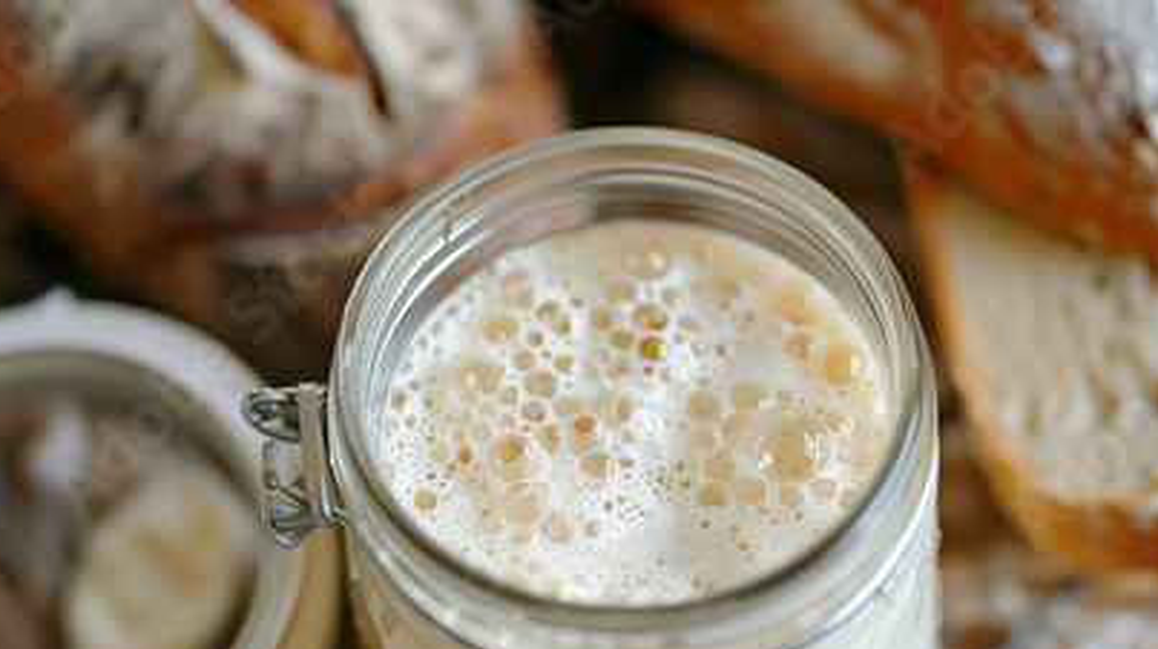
the metal wire clasp seen at (311, 460) tip-to-tip length (inches):
1.0
the jar rim seen at (579, 167) width estimate (inches):
3.7
the metal wire clasp seen at (311, 460) depth from viewpoint (inches):
14.9
